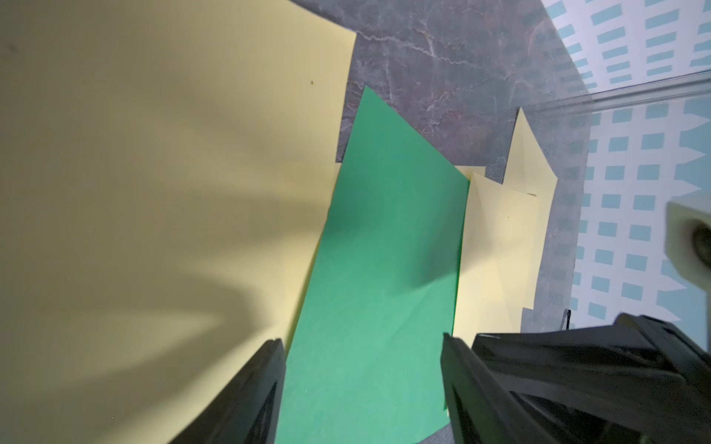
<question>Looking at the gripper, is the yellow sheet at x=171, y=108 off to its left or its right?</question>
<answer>left</answer>
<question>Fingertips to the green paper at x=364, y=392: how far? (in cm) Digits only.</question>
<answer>6.7</answer>
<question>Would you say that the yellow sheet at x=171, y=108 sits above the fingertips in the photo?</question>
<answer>yes</answer>
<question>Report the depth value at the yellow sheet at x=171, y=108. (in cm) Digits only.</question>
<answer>7.7</answer>
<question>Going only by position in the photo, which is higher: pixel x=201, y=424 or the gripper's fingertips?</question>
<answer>the gripper's fingertips</answer>
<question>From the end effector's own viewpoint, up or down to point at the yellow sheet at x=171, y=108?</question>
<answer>up</answer>
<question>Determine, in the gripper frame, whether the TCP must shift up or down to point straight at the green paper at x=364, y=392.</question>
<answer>down</answer>
